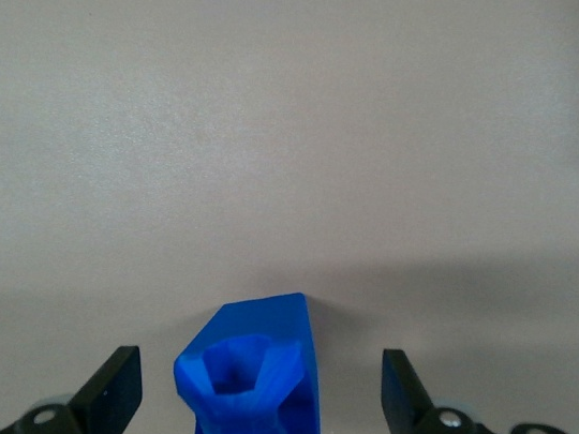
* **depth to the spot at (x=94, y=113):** 22.1 cm
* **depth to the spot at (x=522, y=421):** 21.4 cm
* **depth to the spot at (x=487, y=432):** 9.9 cm
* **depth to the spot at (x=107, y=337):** 22.4 cm
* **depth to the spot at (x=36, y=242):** 22.4 cm
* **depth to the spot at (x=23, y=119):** 22.3 cm
